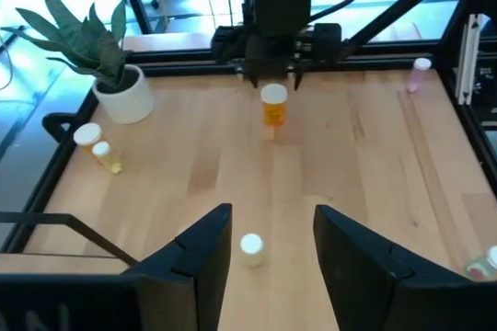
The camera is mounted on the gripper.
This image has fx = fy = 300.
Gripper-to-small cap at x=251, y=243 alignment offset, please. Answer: It needs 5 mm left and 157 mm down.
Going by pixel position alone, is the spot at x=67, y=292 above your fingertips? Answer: No.
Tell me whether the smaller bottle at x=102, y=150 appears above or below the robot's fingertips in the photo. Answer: In the photo, the smaller bottle at x=102, y=150 is above the robot's fingertips.
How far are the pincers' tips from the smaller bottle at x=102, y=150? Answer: That's about 446 mm.
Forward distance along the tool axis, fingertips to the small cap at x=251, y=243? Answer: Something like 217 mm.
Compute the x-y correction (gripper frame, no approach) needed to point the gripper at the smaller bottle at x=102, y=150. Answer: Move the gripper 245 mm left and 81 mm down.
